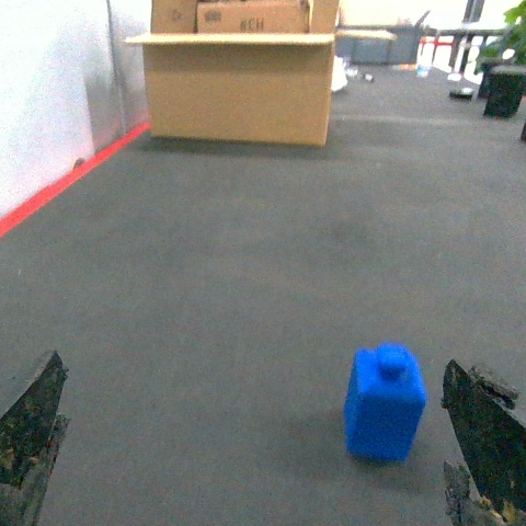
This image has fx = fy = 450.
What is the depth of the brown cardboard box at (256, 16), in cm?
102.6
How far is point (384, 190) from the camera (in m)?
0.840
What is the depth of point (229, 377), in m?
0.420
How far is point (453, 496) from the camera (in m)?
0.097
